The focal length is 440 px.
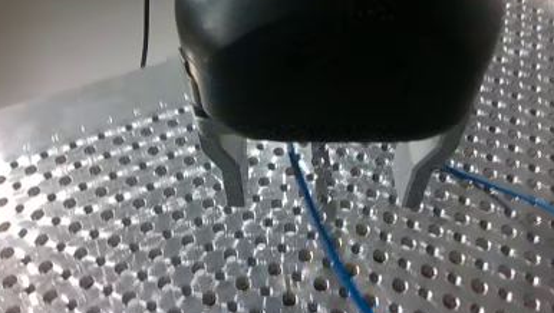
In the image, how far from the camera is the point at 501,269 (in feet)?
0.82

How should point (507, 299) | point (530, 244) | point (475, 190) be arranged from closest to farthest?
point (507, 299)
point (530, 244)
point (475, 190)

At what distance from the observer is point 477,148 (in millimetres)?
307

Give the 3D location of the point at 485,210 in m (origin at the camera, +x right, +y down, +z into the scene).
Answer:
(0.134, 0.035, 0.275)

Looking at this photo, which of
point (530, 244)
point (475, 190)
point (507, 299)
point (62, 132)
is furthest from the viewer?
point (62, 132)

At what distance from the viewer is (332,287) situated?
24.6cm

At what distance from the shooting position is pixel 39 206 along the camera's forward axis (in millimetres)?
288

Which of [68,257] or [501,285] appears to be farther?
[68,257]

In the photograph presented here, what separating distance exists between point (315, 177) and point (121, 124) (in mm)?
151

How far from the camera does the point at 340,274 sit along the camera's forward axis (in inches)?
9.84

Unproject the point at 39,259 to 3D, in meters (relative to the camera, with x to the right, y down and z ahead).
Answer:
(-0.141, 0.061, 0.264)

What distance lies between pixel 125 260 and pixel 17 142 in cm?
13.5

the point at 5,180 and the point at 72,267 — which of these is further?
the point at 5,180

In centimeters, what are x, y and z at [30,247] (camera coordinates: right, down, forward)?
(-14.9, 5.5, 26.9)

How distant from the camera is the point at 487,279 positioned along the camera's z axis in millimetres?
245

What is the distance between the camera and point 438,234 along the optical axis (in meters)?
0.27

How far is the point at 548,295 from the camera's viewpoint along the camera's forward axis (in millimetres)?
238

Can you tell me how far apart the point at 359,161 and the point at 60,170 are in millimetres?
206

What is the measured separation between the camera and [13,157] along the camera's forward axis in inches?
12.36

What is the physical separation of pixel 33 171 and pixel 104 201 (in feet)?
0.20

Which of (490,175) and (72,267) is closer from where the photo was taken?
(72,267)

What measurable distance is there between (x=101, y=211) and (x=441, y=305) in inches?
8.43

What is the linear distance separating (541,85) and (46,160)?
14.91 inches
